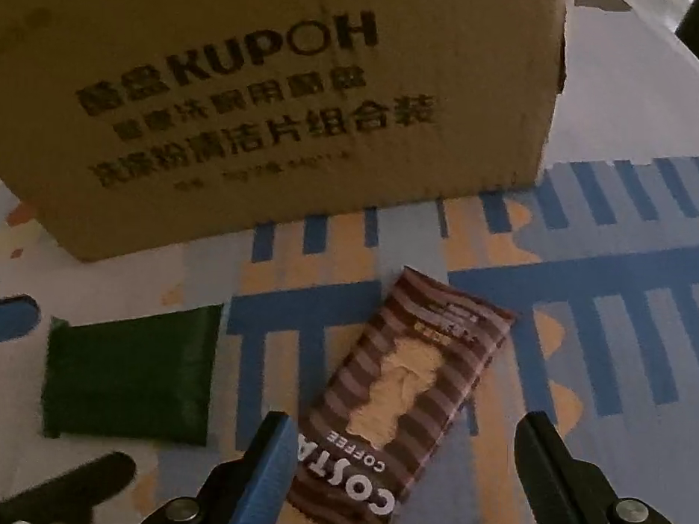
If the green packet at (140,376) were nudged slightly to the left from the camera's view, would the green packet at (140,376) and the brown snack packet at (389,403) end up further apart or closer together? further apart
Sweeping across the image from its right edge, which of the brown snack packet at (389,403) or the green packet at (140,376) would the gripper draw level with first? the brown snack packet
